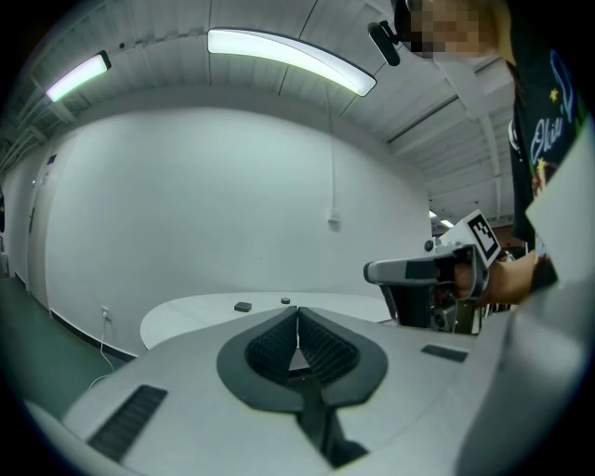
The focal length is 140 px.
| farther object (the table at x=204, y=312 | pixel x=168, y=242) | pixel x=168, y=242 |
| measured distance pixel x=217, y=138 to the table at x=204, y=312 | 1175 millimetres |
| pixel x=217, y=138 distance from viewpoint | 850 millimetres |
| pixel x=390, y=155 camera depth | 1515 millimetres |
